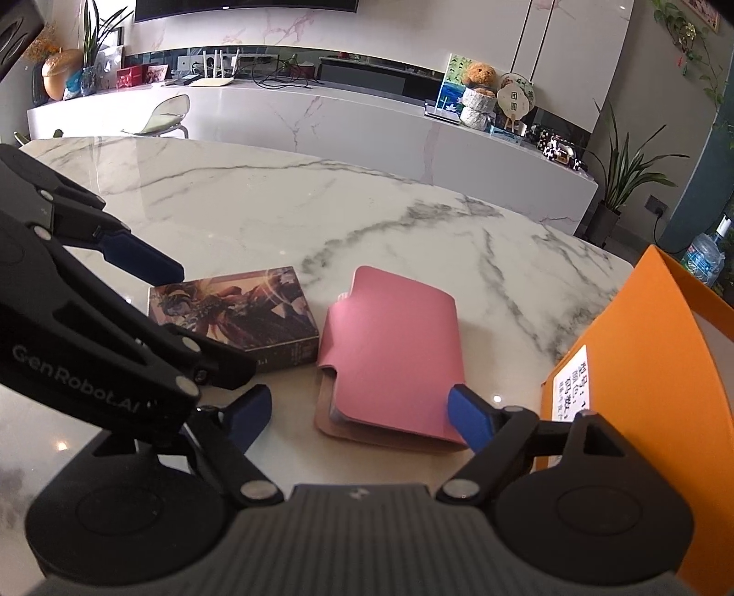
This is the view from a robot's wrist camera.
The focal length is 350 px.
To grasp the pink case @ (391, 342), the gripper must open about 3.0 in.
